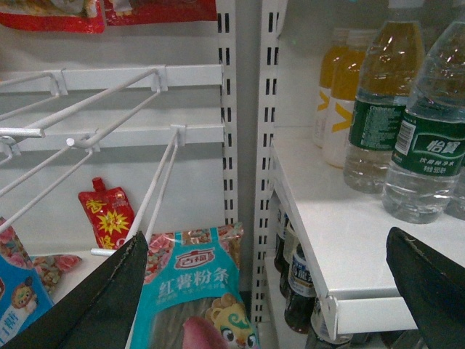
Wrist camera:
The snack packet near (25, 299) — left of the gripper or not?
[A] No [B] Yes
[B] Yes
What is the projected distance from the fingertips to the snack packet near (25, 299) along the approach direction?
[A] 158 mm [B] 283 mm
[A] 158 mm
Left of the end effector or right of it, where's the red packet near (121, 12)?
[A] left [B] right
[A] left
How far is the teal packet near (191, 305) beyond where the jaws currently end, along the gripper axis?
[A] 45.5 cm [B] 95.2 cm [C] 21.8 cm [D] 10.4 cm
[C] 21.8 cm
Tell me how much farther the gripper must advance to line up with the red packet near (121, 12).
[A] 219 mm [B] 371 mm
[B] 371 mm
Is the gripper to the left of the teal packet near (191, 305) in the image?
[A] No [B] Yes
[A] No
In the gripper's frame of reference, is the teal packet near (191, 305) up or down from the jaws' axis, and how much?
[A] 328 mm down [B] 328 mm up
[A] 328 mm down
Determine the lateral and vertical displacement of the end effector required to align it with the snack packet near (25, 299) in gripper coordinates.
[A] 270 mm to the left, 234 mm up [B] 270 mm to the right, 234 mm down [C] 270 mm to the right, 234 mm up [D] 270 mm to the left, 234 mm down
[D] 270 mm to the left, 234 mm down
